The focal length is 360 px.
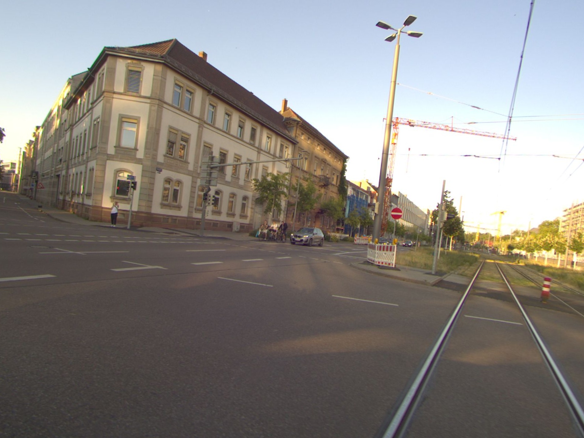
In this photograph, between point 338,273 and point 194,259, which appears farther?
point 338,273

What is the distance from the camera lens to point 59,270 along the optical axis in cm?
766

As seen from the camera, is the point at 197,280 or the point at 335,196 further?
the point at 335,196

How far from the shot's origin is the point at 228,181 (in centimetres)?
3624

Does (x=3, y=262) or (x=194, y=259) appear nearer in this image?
(x=3, y=262)

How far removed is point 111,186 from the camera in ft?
87.6

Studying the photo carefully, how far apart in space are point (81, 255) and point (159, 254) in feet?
9.70

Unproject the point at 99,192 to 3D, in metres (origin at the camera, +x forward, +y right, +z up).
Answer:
(26.54, -14.27, 1.90)

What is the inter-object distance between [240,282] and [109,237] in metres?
11.5

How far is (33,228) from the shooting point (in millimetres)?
17065

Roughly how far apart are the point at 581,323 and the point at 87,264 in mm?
12278

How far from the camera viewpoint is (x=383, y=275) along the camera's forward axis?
13.9 meters

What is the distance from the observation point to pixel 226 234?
1311 inches

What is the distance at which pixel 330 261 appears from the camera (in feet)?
61.9

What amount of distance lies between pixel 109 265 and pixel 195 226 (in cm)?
2358

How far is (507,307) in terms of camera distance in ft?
33.0

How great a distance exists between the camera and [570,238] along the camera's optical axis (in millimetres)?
50516

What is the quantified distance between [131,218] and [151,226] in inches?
59.1

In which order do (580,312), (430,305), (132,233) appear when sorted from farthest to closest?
(132,233)
(580,312)
(430,305)

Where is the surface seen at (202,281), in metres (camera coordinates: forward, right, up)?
(8.36, -2.10, -1.40)

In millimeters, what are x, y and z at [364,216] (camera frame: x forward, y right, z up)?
(71833, 14370, 495)

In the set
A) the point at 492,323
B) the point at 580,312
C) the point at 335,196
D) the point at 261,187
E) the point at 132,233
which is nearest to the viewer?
the point at 492,323

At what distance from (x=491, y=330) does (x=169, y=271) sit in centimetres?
744
